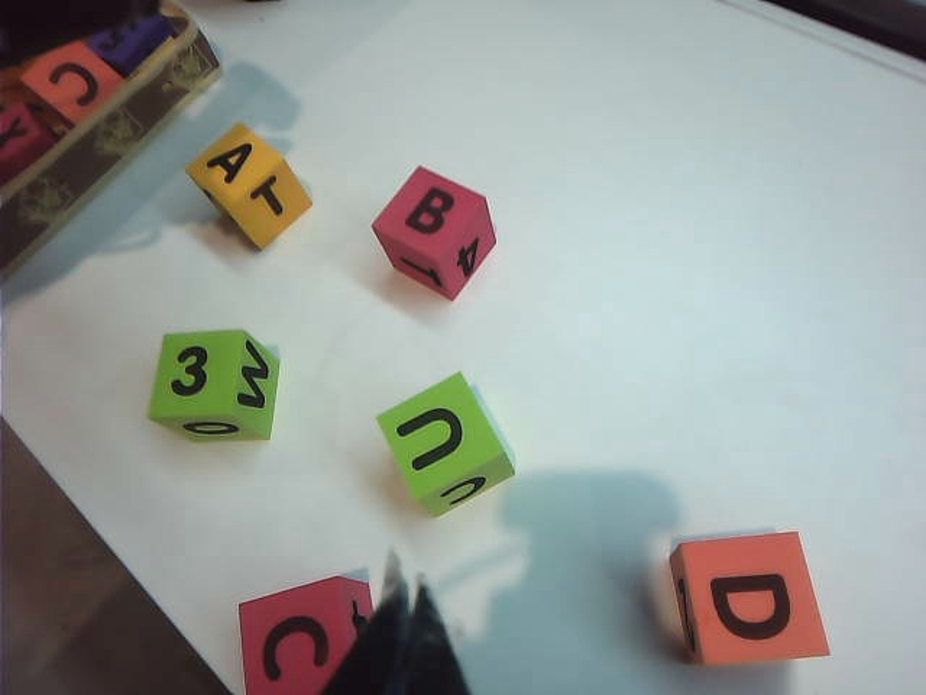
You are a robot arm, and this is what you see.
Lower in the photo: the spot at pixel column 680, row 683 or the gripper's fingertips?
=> the spot at pixel column 680, row 683
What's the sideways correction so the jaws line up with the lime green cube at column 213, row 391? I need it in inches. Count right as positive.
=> -5.5
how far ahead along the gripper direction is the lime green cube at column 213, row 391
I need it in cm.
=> 23.6
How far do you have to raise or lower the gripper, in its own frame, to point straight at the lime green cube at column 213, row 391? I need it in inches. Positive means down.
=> 5.2
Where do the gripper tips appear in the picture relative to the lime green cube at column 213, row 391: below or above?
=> below
